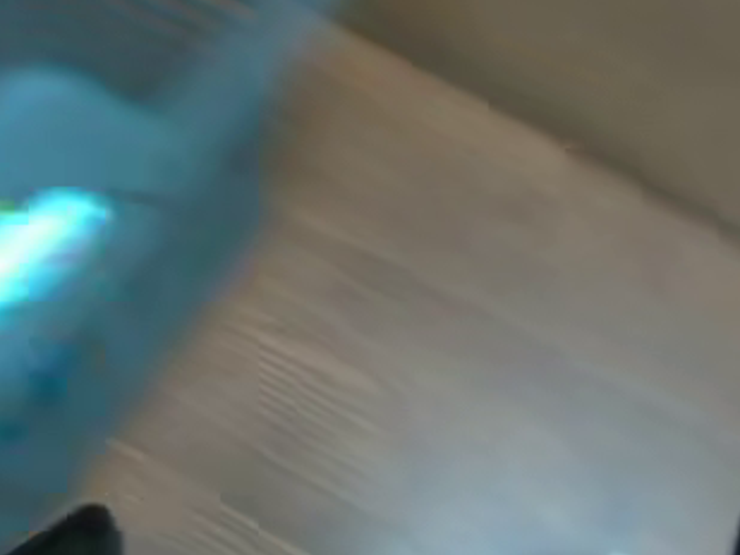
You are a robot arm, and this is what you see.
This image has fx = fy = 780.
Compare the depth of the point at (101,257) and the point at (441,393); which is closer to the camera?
the point at (101,257)

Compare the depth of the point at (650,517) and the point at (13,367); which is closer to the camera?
the point at (13,367)

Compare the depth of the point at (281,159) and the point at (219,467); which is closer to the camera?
the point at (219,467)

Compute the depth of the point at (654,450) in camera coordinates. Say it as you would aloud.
fifty-five centimetres

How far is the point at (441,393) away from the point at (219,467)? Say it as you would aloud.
sixteen centimetres

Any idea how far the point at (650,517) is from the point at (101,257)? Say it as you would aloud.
forty-two centimetres

